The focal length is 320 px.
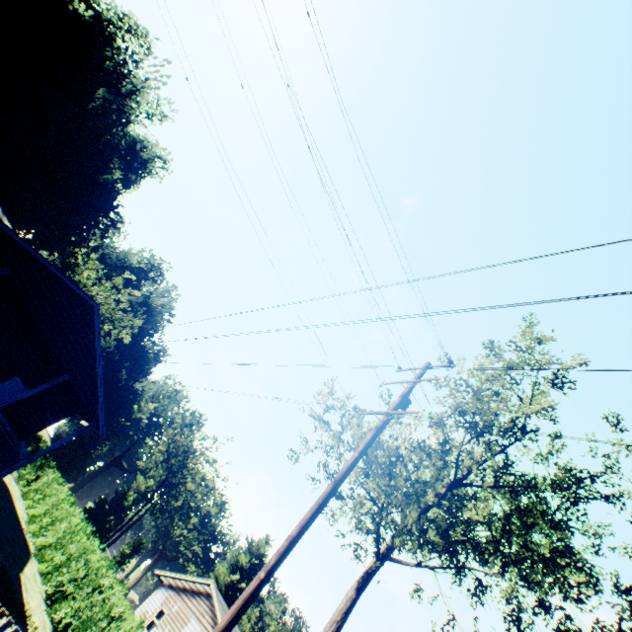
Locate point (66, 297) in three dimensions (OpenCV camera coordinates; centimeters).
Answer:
(-1131, -83, 1434)

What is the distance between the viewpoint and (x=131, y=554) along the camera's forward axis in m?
53.0

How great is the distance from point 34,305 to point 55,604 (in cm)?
1273

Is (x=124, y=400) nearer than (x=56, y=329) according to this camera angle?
No

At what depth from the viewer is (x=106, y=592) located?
1308 cm

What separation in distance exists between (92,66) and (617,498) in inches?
2485

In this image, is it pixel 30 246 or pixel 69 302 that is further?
pixel 69 302

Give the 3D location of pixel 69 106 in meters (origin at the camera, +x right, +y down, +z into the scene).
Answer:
(-28.85, -24.57, 37.00)

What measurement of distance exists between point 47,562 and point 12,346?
1144 cm

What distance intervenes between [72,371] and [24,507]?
17226 mm

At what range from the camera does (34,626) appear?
10.9m

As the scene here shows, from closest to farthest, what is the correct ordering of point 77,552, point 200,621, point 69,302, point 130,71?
point 69,302, point 77,552, point 200,621, point 130,71

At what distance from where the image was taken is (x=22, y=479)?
28.2 meters

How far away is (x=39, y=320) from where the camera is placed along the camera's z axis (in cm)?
1361

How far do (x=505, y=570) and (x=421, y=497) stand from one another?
27.7ft

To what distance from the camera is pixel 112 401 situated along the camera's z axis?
5719 centimetres

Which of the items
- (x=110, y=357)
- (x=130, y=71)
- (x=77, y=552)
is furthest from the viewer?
(x=110, y=357)

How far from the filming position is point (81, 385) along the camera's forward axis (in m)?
14.4

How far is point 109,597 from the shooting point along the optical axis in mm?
13445

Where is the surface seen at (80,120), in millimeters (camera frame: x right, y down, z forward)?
(-27740, -22971, 37219)

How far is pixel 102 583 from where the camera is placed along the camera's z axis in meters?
14.0

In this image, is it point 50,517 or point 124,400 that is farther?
point 124,400

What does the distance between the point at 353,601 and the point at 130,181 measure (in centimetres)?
7387
